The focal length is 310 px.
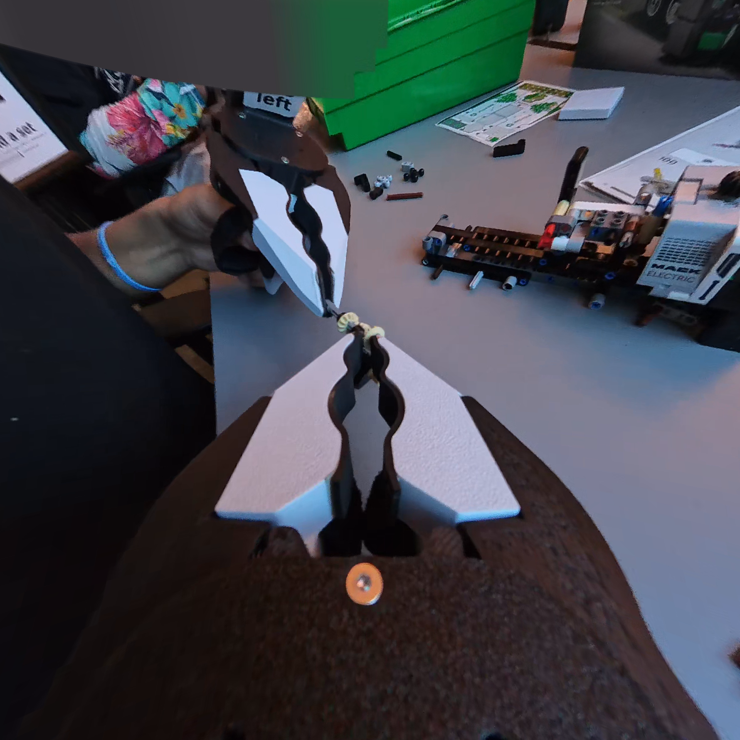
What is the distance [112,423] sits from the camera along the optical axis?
0.186 metres

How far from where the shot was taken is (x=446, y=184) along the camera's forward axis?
336 millimetres

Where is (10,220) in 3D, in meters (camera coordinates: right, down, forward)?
(-0.204, -0.085, 0.176)

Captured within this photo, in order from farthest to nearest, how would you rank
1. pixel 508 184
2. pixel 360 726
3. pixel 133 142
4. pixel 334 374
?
pixel 133 142, pixel 508 184, pixel 334 374, pixel 360 726

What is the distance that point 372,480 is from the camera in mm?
179

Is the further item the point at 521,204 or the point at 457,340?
the point at 521,204

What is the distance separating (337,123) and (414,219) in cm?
21.8

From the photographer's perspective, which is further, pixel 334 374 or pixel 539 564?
pixel 334 374

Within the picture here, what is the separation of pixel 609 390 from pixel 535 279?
97 millimetres

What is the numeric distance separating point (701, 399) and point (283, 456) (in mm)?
212

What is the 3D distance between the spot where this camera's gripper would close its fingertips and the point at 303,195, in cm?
11.8

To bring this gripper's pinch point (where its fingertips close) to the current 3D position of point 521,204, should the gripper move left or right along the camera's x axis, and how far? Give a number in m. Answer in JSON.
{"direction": "right", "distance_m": 0.141}

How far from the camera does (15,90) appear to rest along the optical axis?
0.420 meters

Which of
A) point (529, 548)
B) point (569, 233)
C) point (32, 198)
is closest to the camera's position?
point (529, 548)

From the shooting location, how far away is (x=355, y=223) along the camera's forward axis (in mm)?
335

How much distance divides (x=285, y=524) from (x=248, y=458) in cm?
2.0

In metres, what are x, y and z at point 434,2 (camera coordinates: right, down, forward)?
(0.103, -0.583, 0.493)

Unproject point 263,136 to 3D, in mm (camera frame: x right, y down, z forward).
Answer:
(-71, -156, 208)

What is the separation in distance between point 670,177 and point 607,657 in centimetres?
35.8

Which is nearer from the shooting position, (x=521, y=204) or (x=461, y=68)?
(x=521, y=204)

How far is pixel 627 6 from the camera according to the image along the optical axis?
0.348m

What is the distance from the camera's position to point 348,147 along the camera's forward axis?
1.437 feet

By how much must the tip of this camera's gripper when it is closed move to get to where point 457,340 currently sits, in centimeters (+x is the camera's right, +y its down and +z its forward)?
(6.3, -0.5, 6.7)

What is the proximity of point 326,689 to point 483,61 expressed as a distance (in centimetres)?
59.8

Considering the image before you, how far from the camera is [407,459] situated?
0.248 ft

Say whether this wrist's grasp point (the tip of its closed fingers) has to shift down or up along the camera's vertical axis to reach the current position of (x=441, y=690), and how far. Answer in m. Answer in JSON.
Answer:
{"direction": "down", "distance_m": 0.056}

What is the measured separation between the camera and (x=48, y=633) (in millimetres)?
136
